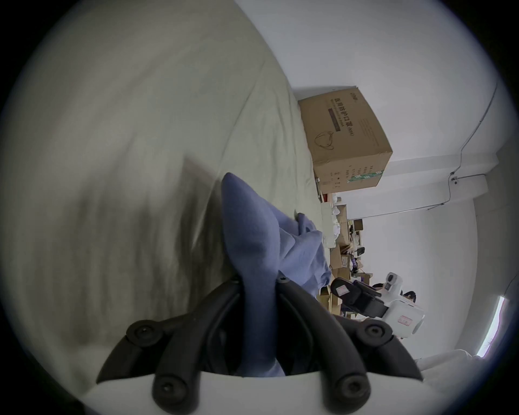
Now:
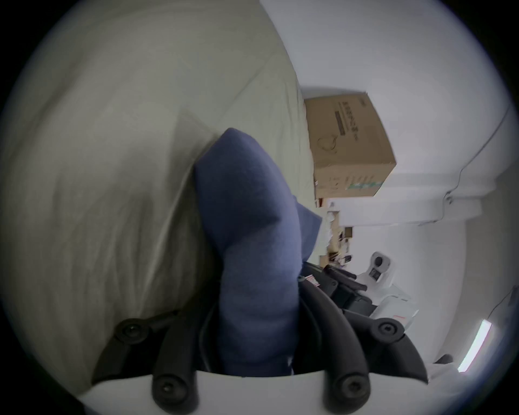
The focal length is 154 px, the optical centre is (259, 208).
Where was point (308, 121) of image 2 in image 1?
[304, 122]
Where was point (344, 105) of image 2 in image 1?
[336, 101]
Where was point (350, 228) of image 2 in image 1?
[360, 220]
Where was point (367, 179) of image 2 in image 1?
[367, 170]
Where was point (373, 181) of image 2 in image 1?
[373, 171]
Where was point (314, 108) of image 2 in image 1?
[308, 108]
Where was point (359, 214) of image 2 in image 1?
[365, 205]
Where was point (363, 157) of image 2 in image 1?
[359, 150]
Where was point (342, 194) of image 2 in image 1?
[345, 188]
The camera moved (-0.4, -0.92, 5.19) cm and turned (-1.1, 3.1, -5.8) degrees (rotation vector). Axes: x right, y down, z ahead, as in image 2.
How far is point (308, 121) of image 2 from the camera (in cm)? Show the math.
Same point in image 1: (304, 122)
Lens distortion: too large to triangulate
Depth by eye ≈ 85.1 cm
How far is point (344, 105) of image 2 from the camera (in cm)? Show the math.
Same point in image 1: (336, 101)
Lens distortion: too large to triangulate
Depth by eye ≈ 77.4 cm
